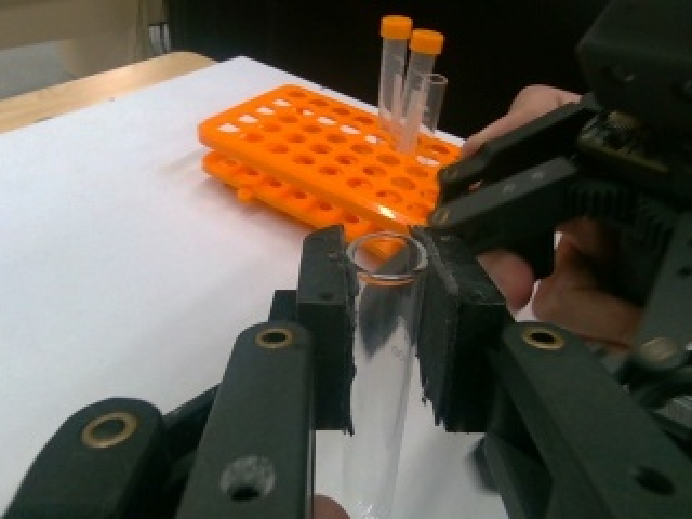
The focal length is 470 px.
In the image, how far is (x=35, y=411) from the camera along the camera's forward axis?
213 millimetres

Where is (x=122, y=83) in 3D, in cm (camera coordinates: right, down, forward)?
(-25.7, -20.3, 52.8)

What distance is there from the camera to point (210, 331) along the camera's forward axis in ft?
0.87

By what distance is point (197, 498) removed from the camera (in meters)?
0.05

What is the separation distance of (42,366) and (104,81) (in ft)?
1.35

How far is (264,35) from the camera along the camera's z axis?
131.8 centimetres

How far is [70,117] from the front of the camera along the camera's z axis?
1.361 feet

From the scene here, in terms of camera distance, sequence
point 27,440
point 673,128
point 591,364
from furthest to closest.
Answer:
point 27,440
point 673,128
point 591,364

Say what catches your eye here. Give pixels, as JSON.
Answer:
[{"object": "clear test tube", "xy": [377, 357]}]

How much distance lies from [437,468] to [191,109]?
1.300 feet

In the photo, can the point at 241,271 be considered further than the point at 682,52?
Yes

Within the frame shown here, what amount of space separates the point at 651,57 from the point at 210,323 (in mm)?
233

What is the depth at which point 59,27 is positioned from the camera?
56.55 inches

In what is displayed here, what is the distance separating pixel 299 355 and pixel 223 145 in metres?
0.29

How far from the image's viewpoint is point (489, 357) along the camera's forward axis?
81 millimetres

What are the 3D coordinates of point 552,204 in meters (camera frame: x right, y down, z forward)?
(0.065, -0.017, 0.149)

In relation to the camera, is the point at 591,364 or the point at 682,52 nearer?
the point at 591,364

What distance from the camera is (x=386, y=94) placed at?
0.36 metres
